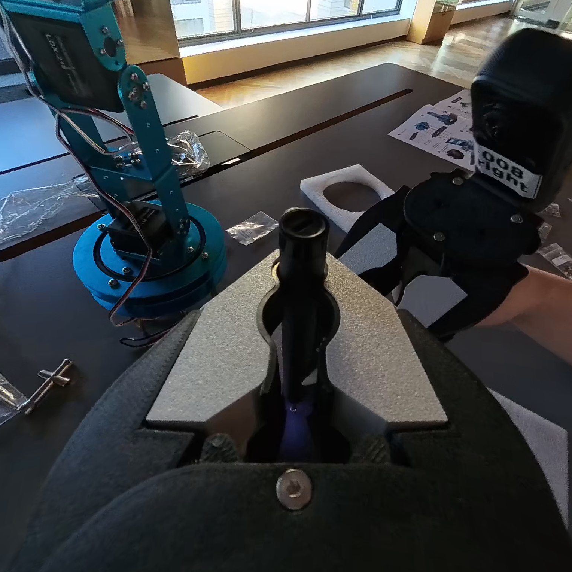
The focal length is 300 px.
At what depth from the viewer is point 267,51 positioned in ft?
11.799

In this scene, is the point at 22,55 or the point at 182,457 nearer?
the point at 182,457

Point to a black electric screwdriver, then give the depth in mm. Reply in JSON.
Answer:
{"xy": [300, 230], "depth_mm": 95}

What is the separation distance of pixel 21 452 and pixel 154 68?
3145 mm

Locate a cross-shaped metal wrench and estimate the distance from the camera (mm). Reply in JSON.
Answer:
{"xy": [49, 382], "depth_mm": 261}

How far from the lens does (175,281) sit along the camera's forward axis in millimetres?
246

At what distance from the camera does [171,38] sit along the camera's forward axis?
2.518 metres

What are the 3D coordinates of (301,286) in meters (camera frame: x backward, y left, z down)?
(-0.109, -0.006, 0.000)

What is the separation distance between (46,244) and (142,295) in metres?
0.217

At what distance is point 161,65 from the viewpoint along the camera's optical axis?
2.580m

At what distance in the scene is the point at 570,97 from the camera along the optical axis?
97mm

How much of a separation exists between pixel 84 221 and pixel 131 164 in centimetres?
22.8

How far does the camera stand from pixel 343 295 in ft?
0.329

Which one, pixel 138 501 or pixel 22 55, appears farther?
pixel 22 55

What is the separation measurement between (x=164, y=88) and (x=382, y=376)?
2.044m

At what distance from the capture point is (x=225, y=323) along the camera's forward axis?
92 millimetres

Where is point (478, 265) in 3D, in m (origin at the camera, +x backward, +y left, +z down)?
(-0.159, -0.107, -0.011)

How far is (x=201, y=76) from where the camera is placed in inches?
127.67

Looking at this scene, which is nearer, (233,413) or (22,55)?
(233,413)

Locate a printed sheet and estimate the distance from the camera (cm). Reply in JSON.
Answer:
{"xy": [434, 130], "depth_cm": 60.0}
